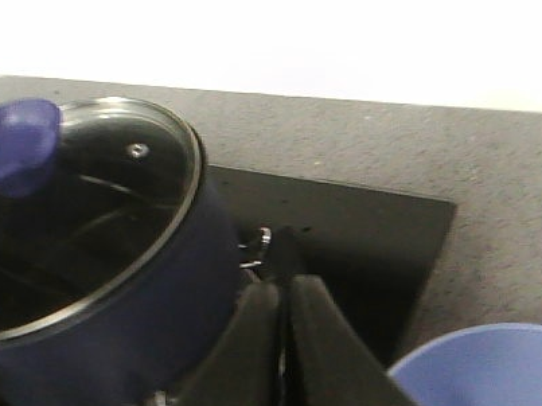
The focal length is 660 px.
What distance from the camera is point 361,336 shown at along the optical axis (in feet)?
1.360

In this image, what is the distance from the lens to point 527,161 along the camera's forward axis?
18.45 inches

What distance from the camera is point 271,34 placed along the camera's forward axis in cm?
56.3

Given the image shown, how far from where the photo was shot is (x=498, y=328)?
1.042ft

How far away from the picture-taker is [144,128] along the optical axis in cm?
38.3

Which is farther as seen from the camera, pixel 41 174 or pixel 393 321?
pixel 393 321

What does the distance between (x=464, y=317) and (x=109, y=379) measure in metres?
0.210

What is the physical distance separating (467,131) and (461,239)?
0.352ft

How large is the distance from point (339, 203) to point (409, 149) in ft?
0.244

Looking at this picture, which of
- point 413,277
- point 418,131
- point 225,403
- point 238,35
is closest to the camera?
point 225,403

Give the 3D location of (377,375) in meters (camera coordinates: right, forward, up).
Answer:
(0.013, 0.083, -0.021)

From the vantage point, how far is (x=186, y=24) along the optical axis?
603 mm

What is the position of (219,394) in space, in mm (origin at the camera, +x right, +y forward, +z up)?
(-6, 80, -22)

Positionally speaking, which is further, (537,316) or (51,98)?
(51,98)

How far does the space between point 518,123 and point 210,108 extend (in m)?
0.292

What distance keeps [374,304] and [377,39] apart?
21.4cm

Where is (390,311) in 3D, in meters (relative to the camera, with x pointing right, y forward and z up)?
(0.076, 0.421, -0.068)

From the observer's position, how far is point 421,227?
0.457 metres

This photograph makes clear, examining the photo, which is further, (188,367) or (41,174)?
(188,367)

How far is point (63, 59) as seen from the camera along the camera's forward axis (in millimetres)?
744

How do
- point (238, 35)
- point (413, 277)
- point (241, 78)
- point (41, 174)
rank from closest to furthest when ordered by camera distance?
point (41, 174) < point (413, 277) < point (238, 35) < point (241, 78)

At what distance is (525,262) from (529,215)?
3.8cm

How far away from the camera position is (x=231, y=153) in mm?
585
